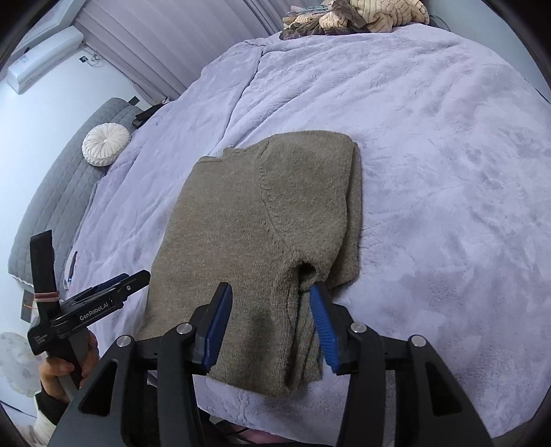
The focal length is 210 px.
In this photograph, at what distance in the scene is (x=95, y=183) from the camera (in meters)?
0.982

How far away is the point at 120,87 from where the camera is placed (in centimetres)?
132.5

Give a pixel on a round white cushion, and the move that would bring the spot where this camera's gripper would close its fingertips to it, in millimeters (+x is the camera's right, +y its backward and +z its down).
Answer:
[105,144], offset (-1083, -846, -637)

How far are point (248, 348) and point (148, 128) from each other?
1.387 metres

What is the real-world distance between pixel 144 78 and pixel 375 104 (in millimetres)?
2360

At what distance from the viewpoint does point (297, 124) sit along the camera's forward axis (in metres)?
0.292

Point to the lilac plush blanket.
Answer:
[447, 172]

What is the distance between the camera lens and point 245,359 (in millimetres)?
117

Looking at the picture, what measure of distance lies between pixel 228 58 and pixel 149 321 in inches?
53.03

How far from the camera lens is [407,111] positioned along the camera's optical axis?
0.194m

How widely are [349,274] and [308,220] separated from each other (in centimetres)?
5.2

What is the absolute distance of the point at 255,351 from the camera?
11.8 cm

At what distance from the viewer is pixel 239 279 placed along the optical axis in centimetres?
16.0

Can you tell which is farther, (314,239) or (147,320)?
(147,320)

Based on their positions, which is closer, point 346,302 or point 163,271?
point 346,302

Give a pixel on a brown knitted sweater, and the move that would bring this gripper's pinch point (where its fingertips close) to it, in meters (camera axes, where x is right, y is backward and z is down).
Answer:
[261, 223], offset (-0.008, -0.049, -0.047)

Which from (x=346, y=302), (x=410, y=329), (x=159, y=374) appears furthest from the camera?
(x=346, y=302)

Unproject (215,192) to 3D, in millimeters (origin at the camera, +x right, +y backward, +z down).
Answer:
(-62, -231, -49)

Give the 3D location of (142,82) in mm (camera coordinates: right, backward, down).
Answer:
(-1348, -1474, -1611)

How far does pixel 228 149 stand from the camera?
1.023ft
